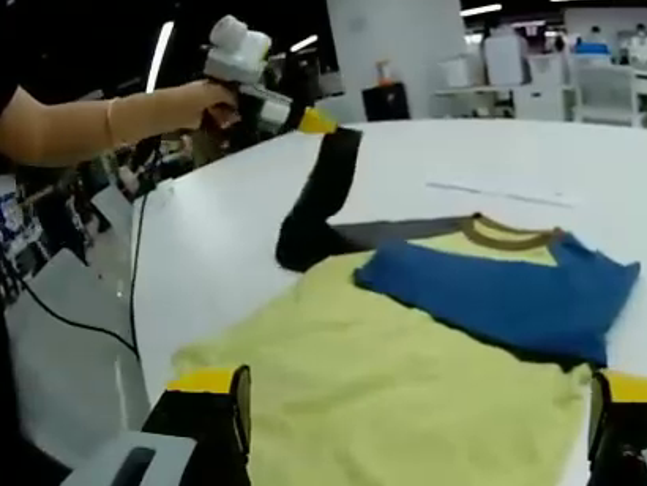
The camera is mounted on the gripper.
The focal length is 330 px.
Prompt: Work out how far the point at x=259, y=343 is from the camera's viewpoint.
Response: I'd estimate 1.1ft.

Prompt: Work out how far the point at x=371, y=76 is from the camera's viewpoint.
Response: I'd estimate 9.5ft.

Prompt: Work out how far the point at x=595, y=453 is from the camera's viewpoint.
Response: I'd estimate 0.2ft.

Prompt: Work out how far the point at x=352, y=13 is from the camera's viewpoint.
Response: I'd estimate 8.9ft.

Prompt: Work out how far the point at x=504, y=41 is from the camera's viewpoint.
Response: I'd estimate 6.1ft.

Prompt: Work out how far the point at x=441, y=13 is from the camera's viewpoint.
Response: I'd estimate 8.6ft.

